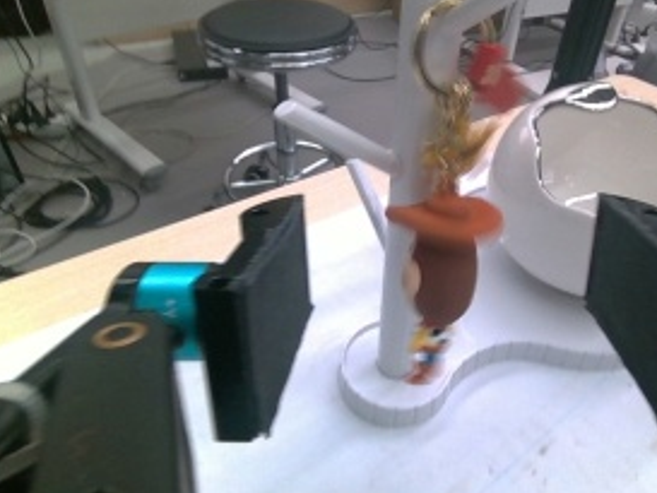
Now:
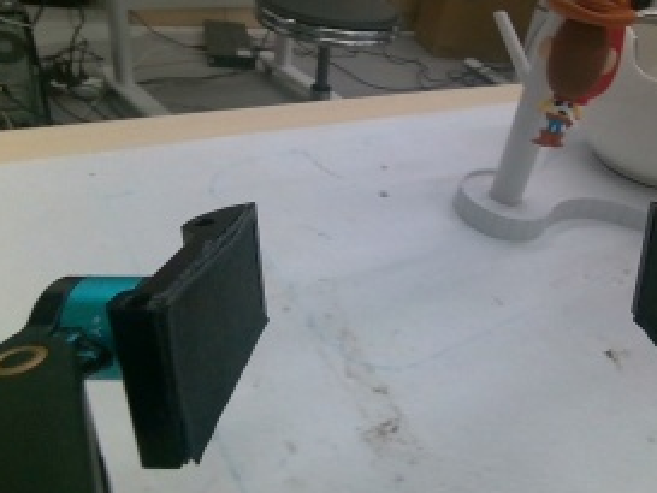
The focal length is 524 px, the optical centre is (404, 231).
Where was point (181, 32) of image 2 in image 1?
[149, 47]
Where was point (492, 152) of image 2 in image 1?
hidden
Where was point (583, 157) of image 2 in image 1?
[505, 269]
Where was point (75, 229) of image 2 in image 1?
out of view
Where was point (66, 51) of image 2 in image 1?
[30, 90]
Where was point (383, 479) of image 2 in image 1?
out of view
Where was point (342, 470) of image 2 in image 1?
out of view
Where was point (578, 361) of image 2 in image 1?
out of view
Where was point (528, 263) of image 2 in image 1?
[420, 463]
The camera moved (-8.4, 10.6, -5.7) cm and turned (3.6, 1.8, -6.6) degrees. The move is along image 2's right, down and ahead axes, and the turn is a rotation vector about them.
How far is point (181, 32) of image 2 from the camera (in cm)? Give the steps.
Match in image 1: (149, 47)
Lens distortion: small
With the camera's turn undone = (149, 47) rotated by (-3.6, -1.8, 6.6) degrees = (155, 52)
Disparity in x = 155 - 181 = -26 px
Pixels from centre = 155 - 404 = -249 px
Depth = (focal length * move right - pixels from centre * move ahead) / disparity = (524 * (-8.4) - (-249) * (-5.7)) / (-26) = (-4401.6 - 1419.3) / (-26) = -5820.9 / (-26) = 223.9 cm
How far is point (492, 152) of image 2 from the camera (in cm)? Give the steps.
Match in image 1: hidden, so can't triangulate
Depth ~ 40.2 cm
